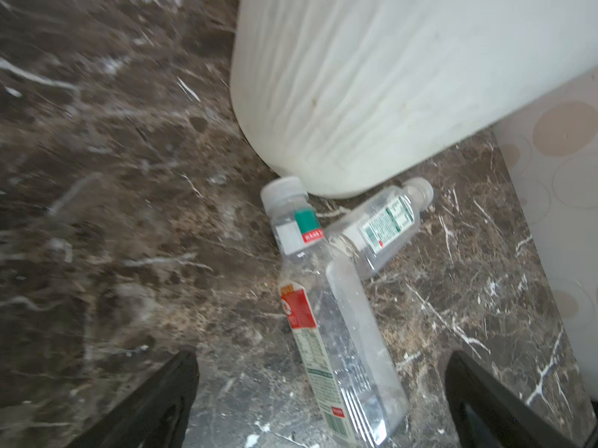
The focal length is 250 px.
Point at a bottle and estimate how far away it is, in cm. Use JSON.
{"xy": [359, 394], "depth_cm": 18.4}
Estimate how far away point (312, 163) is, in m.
0.23
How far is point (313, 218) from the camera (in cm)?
21.7
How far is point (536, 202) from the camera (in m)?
0.58
